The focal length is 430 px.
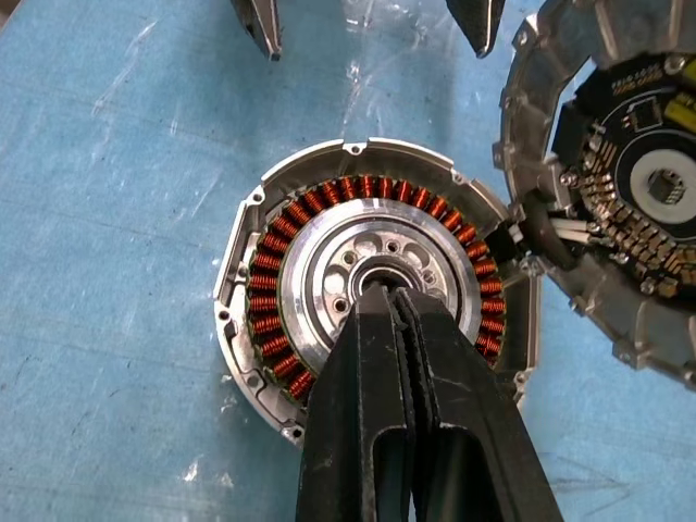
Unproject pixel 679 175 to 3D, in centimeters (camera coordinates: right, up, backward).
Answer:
(6.8, 1.8, -8.6)

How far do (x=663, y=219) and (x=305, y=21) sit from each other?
156 mm

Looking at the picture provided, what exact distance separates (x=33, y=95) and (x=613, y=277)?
0.623ft

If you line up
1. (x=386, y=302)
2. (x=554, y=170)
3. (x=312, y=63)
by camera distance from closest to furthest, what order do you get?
(x=386, y=302), (x=554, y=170), (x=312, y=63)

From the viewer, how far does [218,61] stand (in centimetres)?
16.7

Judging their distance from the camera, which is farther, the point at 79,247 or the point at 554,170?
the point at 79,247

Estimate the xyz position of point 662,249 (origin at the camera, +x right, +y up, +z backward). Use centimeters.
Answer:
(7.1, 0.3, -9.5)

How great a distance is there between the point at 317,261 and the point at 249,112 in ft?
0.260

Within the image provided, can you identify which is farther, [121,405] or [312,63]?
[312,63]

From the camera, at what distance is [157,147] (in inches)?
5.89

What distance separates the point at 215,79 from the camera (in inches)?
6.43

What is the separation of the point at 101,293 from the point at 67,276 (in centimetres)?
1.1

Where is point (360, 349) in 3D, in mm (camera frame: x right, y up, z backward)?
(3, -14, -70)

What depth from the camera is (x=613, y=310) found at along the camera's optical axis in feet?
0.356

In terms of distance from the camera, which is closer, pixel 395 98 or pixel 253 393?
pixel 253 393

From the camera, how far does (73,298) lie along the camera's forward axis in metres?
0.127

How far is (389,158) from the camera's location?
12.6 centimetres

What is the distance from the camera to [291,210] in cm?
11.8

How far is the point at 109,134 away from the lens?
0.148 meters

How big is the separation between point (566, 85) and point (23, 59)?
177 millimetres

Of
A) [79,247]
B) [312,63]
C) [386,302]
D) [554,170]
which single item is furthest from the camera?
[312,63]

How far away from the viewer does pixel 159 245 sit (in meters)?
0.138

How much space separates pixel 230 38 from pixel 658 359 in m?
0.179
